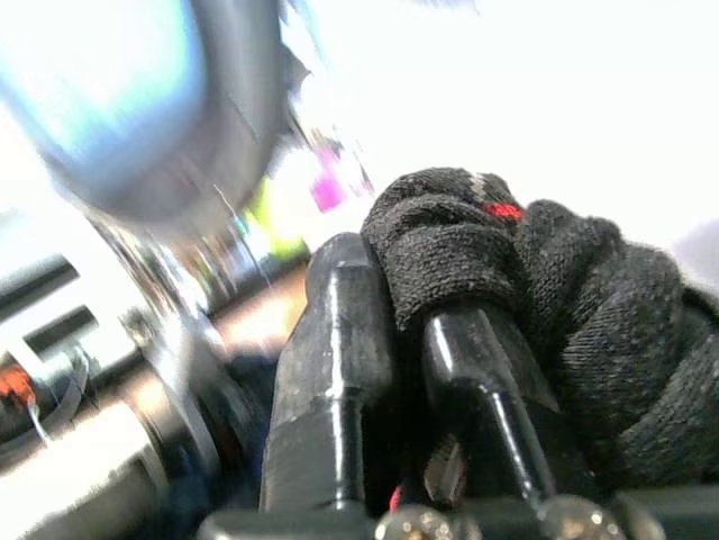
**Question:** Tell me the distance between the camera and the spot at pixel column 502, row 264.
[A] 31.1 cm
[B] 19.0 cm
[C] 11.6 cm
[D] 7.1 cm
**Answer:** D

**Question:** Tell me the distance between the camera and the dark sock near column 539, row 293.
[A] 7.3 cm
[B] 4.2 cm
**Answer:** A

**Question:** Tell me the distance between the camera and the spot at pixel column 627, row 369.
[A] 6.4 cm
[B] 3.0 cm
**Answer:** A

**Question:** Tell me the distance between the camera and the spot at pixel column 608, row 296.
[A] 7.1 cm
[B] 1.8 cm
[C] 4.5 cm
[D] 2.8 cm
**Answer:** A

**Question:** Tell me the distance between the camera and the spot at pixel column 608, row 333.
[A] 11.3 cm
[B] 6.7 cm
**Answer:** B

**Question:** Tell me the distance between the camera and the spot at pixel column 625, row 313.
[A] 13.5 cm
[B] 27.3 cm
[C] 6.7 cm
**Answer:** C

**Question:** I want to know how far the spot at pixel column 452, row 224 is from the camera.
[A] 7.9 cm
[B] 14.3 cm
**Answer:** A

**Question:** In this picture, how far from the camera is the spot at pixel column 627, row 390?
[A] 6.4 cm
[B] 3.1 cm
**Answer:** A

